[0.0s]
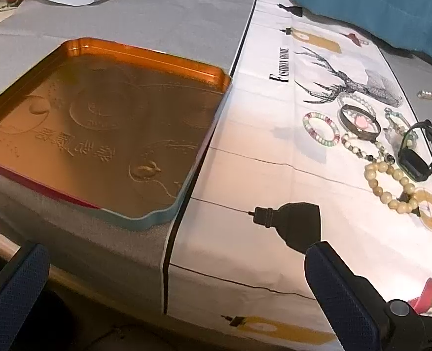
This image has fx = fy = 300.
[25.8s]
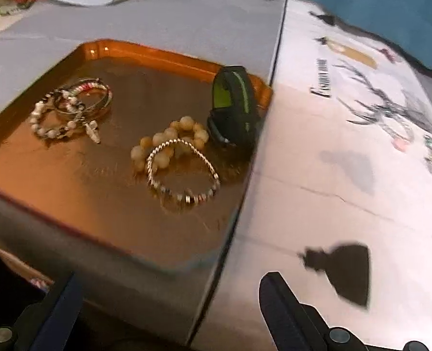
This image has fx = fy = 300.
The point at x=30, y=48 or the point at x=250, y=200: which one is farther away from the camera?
The point at x=30, y=48.

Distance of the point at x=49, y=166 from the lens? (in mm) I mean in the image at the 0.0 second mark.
256 millimeters.

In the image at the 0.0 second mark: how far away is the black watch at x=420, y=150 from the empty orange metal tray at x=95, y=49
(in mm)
500 millimeters.

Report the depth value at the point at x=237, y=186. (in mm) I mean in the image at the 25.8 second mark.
243 millimeters.

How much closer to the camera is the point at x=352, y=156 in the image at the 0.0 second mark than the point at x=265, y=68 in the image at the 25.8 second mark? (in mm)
55 millimeters.

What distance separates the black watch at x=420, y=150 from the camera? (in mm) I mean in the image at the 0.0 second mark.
366 millimeters.

